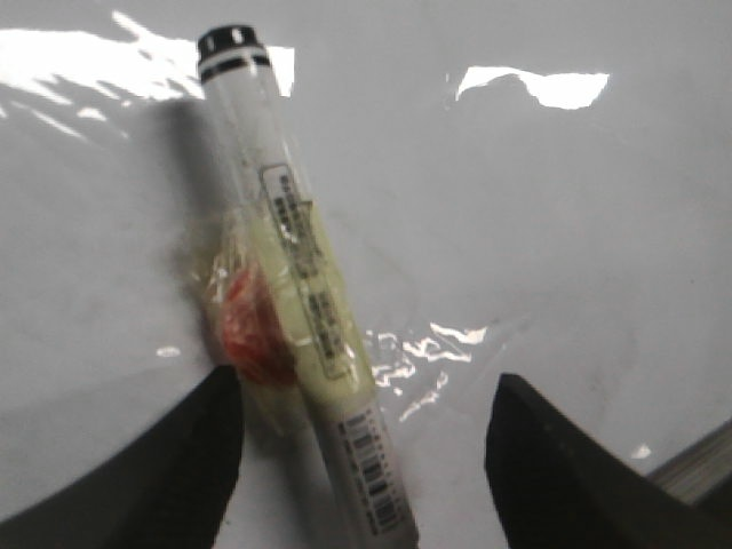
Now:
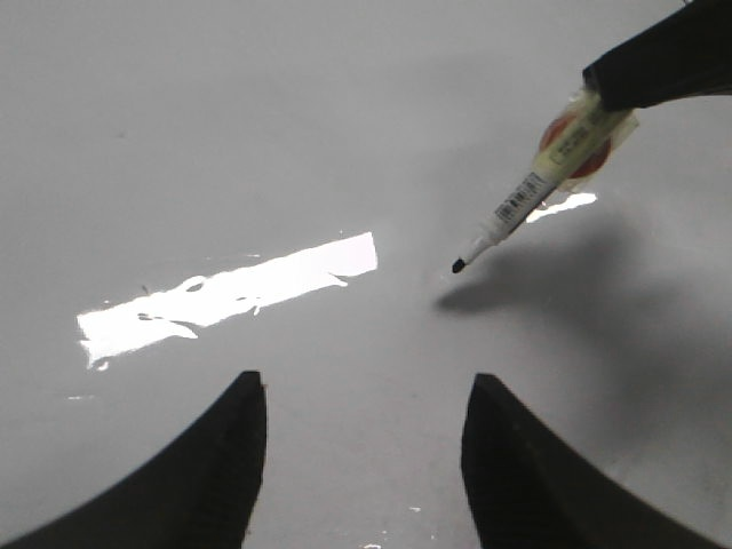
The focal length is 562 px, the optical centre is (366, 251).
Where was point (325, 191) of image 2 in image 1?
out of view
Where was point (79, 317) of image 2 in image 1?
out of view
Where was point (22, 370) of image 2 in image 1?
out of view
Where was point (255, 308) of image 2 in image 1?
out of view
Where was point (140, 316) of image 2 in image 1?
out of view
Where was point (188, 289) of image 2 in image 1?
out of view
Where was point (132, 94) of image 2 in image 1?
out of view
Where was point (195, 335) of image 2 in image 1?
out of view
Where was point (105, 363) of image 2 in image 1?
out of view
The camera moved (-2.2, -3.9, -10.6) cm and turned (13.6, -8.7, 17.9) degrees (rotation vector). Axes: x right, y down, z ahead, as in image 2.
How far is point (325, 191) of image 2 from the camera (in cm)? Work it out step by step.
Same point in image 1: out of view, so can't triangulate
Depth: about 28.4 cm
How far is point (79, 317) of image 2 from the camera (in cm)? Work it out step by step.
Same point in image 1: out of view, so can't triangulate
Depth: about 21.7 cm
